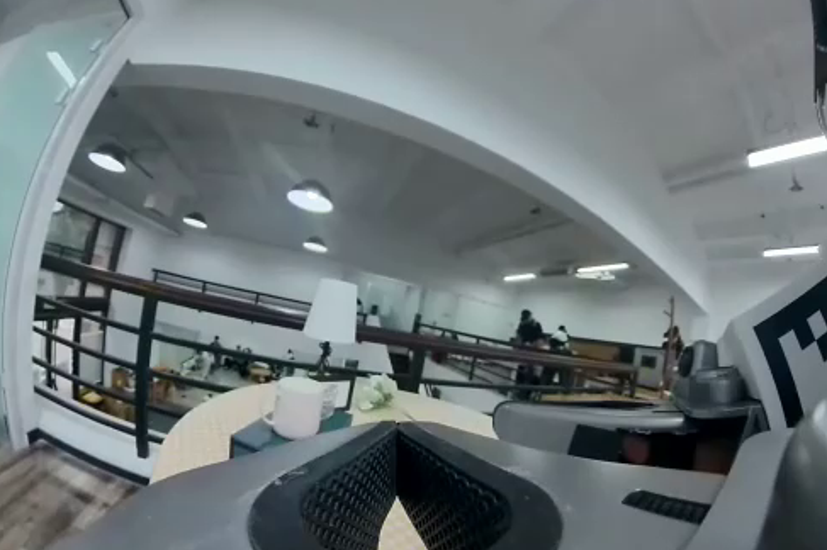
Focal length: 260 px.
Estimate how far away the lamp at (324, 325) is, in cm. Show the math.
True size: about 14.3 cm
Edge pixels: (304, 325), (355, 325)
Apparent size = 355 - 304 = 51 px
Depth = focal length * true size / apparent size = 260 * 14.3 / 51 = 72.9 cm
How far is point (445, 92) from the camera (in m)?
1.27
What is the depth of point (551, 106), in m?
1.50
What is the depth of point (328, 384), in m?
0.67
